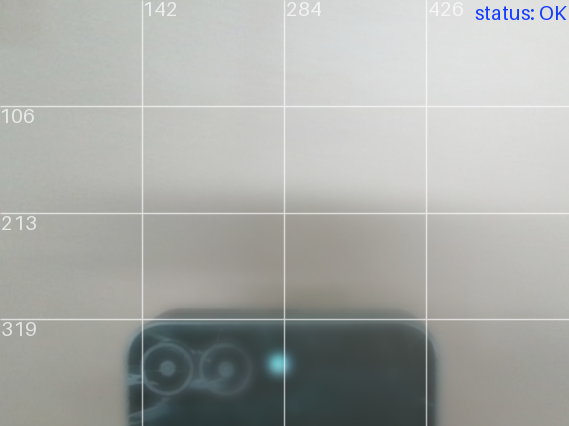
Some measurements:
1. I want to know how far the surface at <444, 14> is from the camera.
~22 cm
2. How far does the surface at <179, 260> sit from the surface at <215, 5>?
~10 cm
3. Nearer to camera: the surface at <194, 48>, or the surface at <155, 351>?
The surface at <155, 351>
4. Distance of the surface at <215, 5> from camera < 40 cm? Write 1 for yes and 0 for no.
1
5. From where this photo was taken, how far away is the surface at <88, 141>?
~23 cm
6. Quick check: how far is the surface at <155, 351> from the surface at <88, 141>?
~13 cm
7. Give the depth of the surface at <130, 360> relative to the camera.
~13 cm
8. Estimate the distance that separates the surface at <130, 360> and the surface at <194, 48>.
~14 cm
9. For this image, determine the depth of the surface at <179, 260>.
~24 cm
